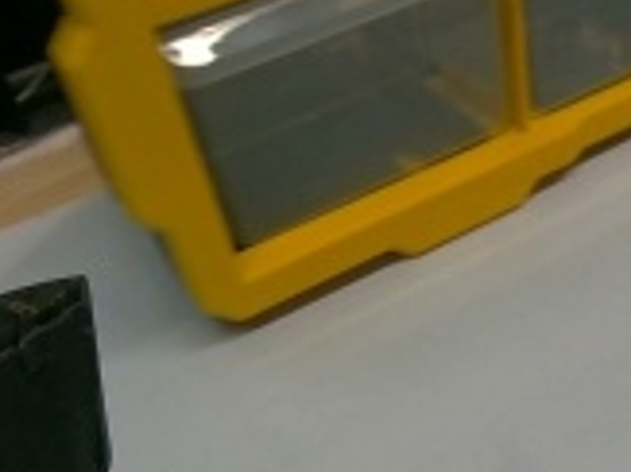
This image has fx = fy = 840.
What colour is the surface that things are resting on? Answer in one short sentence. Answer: The surface is a pale grey or off-white.
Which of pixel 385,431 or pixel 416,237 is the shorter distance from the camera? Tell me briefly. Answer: Pixel 385,431.
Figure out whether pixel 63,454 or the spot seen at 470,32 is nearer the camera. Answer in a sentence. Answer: Pixel 63,454 is the nearer one.
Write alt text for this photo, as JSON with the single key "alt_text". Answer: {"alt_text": "A blurry, tilted close-up of a yellow frame with clear panels on a pale tabletop, with part of a dark object at the lower left."}
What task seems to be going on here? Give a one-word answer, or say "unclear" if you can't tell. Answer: Unclear
